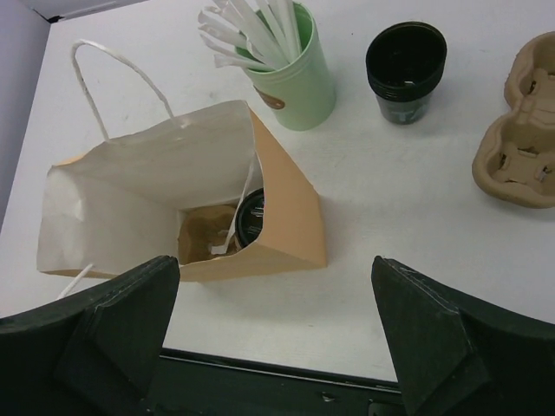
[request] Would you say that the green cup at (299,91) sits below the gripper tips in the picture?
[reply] No.
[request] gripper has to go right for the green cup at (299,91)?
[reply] Yes.
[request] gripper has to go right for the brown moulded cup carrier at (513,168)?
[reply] Yes.
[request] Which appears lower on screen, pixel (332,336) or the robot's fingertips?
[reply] Pixel (332,336).
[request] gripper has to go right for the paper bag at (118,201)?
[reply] No.
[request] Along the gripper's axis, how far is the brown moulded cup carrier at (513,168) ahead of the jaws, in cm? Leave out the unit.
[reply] 22.2
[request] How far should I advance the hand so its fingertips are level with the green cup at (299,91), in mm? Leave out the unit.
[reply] 326
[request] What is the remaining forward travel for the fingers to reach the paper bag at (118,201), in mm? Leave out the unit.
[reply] 179
